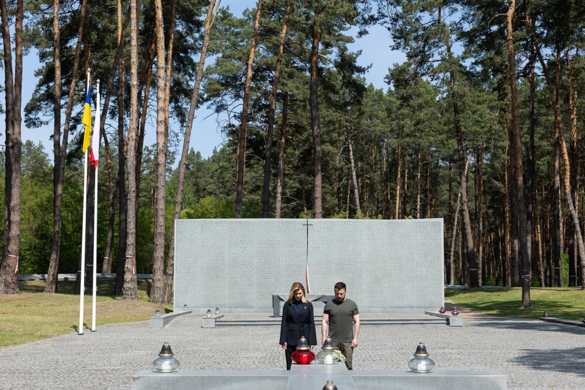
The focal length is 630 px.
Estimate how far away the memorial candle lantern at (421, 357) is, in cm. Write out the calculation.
Endpoints: (421, 342), (421, 373)
Real size ~ 30.4 cm
Size in pixels = 373 - 342 = 31 px
Distance = focal length * real size / size in pixels = 630 * 30.4 / 31 = 617.8 cm
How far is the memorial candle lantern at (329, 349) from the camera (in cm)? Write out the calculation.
Endpoints: (327, 337), (327, 364)
Real size ~ 26.6 cm
Size in pixels = 364 - 337 = 27 px
Distance = focal length * real size / size in pixels = 630 * 26.6 / 27 = 620.7 cm
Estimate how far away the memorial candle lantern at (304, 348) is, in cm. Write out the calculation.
Endpoints: (305, 337), (293, 360)
Real size ~ 26.7 cm
Size in pixels = sqrt((305 - 293)**2 + (360 - 337)**2) = 26 px
Distance = focal length * real size / size in pixels = 630 * 26.7 / 26 = 647.0 cm
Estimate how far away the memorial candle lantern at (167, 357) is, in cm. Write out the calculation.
Endpoints: (166, 341), (166, 372)
Real size ~ 30.4 cm
Size in pixels = 372 - 341 = 31 px
Distance = focal length * real size / size in pixels = 630 * 30.4 / 31 = 617.8 cm
